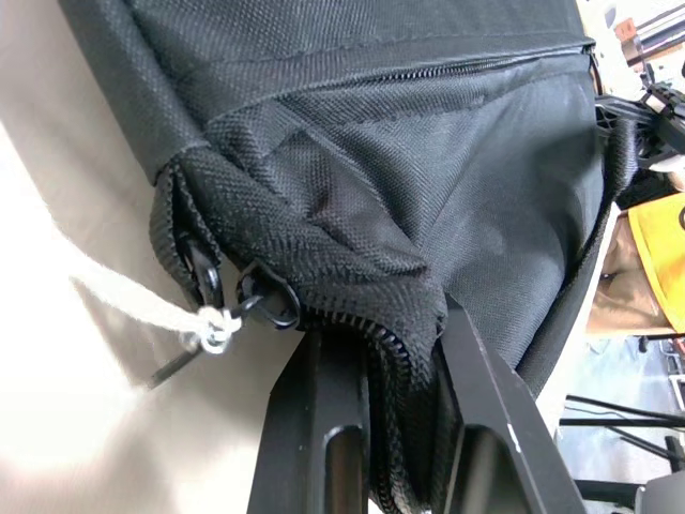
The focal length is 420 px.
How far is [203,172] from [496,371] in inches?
2.23

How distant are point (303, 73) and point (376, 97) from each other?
19 millimetres

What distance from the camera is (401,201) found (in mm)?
103

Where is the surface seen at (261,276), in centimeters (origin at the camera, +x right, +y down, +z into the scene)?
(-1.4, 0.3, 7.1)

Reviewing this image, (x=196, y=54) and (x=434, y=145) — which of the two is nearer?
(x=196, y=54)

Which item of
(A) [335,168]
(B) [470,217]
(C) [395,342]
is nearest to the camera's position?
(C) [395,342]

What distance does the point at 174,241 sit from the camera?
7.3 centimetres

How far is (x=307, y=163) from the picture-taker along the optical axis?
8.3 centimetres

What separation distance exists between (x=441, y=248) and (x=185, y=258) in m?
0.07

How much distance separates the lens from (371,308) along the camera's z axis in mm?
64

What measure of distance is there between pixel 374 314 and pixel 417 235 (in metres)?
0.05

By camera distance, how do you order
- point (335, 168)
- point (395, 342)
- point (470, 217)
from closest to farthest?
point (395, 342), point (335, 168), point (470, 217)

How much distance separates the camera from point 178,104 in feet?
0.24

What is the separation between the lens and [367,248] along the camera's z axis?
7.2cm

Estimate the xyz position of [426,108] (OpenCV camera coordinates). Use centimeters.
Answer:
(2.2, -3.9, 11.1)

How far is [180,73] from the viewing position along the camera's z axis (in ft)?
0.25

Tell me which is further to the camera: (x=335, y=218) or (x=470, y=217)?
(x=470, y=217)

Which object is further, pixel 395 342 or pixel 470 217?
pixel 470 217

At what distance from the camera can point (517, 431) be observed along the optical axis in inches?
2.29

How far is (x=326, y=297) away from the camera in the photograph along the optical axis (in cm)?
6.6

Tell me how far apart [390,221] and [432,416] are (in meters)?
0.04

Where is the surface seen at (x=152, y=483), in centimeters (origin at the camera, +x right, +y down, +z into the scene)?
(-3.8, 4.6, 8.4)

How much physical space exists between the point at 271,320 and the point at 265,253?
1.1 centimetres
